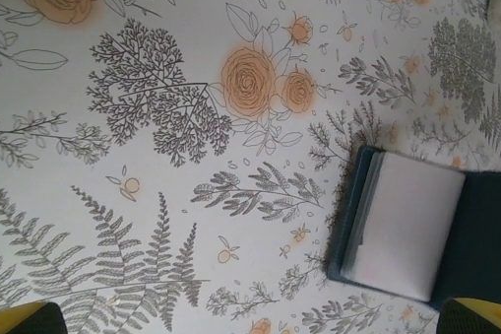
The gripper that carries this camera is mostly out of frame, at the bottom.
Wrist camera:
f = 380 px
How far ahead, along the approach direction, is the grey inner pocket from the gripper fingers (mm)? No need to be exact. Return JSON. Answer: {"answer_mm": 159}
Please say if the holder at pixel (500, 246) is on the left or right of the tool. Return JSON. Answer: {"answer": "right"}
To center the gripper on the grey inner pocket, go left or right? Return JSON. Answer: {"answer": "right"}
